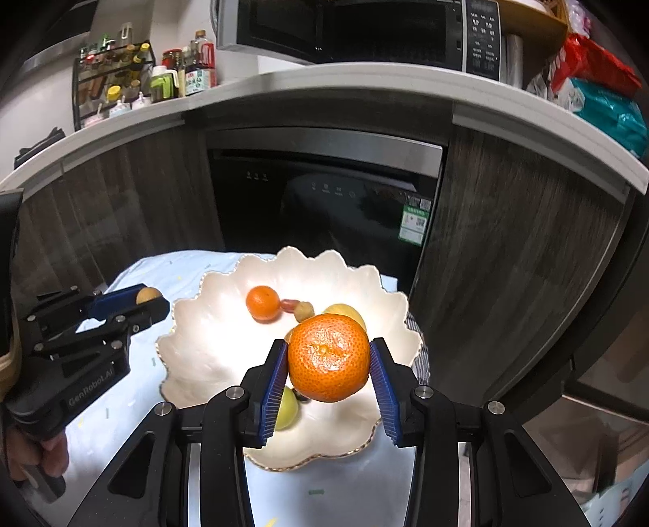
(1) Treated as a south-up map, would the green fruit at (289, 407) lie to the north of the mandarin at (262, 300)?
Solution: yes
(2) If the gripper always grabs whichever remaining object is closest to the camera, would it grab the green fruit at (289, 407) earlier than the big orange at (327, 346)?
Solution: no
